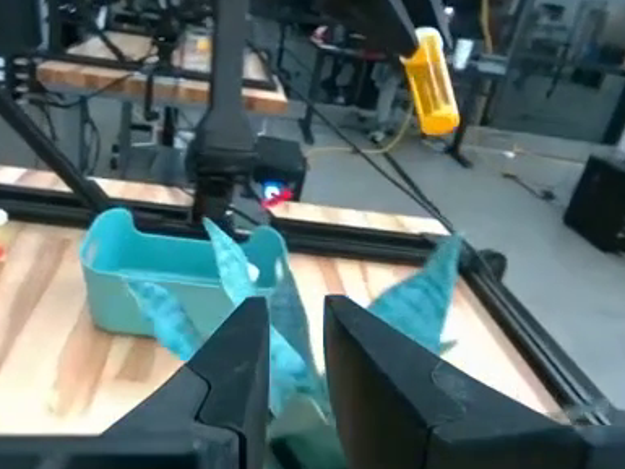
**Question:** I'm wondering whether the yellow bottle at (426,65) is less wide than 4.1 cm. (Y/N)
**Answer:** Y

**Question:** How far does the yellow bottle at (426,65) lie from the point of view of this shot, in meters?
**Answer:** I'd estimate 0.323 m.

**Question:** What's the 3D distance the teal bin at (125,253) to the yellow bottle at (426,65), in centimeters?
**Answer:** approx 39.8 cm

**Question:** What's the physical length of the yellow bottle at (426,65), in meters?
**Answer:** close to 0.068 m

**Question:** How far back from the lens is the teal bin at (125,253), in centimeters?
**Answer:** The depth is 60.6 cm.

